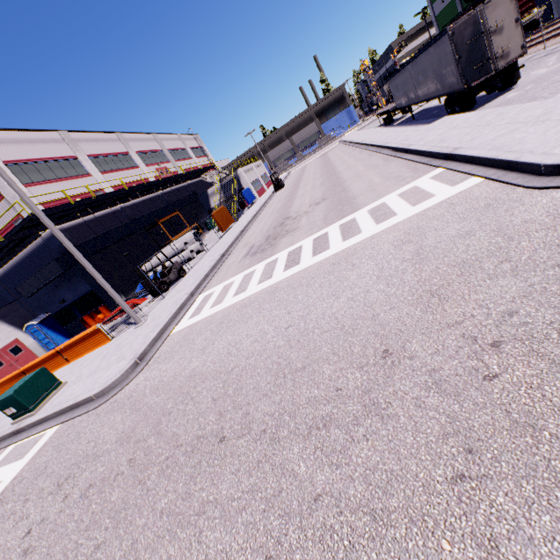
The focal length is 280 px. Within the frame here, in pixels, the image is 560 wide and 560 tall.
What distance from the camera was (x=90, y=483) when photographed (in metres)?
5.19

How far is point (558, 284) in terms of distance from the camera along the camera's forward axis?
3369mm

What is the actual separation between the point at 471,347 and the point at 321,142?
80306mm

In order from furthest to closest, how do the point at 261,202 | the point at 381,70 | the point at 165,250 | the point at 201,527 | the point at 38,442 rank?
the point at 381,70
the point at 261,202
the point at 165,250
the point at 38,442
the point at 201,527

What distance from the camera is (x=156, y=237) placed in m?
30.5

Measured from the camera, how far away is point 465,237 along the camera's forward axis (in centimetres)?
521

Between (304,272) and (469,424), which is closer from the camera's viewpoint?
(469,424)

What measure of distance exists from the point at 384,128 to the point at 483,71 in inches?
559

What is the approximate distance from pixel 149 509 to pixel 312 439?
2.60 metres

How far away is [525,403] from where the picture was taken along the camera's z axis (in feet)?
8.36

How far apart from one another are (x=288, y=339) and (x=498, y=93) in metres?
18.3

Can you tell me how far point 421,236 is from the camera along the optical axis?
6.17m

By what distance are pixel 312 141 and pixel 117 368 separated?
3151 inches

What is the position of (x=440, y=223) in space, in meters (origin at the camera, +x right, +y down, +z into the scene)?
(3.52, -1.23, 6.16)

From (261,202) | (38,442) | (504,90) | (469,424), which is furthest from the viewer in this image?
(261,202)

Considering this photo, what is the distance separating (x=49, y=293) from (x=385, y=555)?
28.9m

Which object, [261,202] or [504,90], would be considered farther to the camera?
[261,202]

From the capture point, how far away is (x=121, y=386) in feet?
27.2

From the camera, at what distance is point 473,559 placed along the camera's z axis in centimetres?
196

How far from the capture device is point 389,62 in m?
70.2

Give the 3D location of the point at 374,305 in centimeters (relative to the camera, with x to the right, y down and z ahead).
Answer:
(168, 45, 501)

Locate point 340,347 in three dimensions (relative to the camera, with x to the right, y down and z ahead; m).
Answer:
(0.98, 1.10, 4.56)
